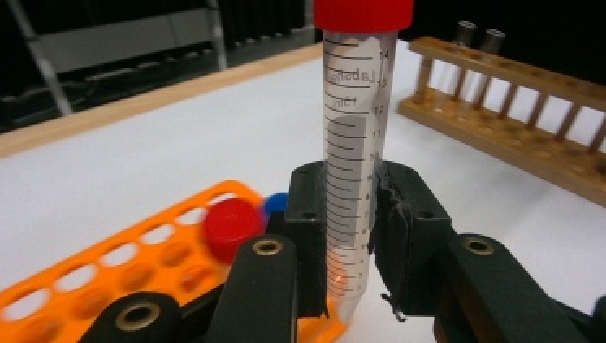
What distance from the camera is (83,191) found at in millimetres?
317

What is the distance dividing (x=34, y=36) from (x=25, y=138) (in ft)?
4.13

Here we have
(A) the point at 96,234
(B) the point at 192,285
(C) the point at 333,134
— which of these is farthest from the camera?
(A) the point at 96,234

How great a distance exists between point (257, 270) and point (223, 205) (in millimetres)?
57

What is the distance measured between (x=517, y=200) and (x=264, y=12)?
95.33 inches

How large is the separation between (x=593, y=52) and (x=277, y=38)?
6.999 ft

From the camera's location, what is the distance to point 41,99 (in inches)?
71.84

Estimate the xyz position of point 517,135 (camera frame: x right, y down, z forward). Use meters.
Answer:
(0.226, -0.038, 0.361)

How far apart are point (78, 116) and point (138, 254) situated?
345 millimetres

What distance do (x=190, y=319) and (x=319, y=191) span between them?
0.128 feet

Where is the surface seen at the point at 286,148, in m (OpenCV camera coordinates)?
(-0.016, -0.023, 0.370)

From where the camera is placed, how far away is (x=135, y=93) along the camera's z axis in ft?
6.20

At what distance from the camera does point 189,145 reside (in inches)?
14.72

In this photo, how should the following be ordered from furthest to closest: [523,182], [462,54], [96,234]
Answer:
[462,54]
[523,182]
[96,234]

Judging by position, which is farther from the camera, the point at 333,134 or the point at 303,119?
the point at 303,119

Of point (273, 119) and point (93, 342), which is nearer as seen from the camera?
point (93, 342)

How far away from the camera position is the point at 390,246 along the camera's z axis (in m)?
0.08

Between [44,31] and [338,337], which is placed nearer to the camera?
[338,337]

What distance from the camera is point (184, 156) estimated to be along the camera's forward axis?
1.175ft

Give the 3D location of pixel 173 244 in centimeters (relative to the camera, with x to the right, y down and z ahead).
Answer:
(-7.5, 4.2, 20.5)

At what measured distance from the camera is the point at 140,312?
6.3cm

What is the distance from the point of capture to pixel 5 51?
1.69 meters

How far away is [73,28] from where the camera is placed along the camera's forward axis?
1674 millimetres
